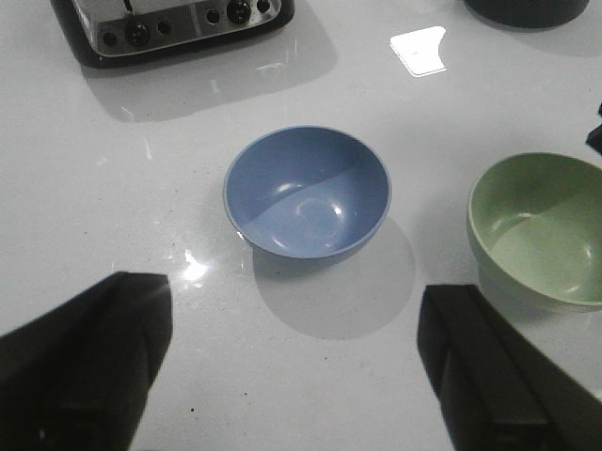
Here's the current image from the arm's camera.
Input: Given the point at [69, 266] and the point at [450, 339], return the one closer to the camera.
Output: point at [450, 339]
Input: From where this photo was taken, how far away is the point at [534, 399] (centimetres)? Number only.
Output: 7.2
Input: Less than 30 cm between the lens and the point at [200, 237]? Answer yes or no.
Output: No.
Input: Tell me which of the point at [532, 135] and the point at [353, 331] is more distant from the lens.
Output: point at [532, 135]
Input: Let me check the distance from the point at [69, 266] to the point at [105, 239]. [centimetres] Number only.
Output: 3.6
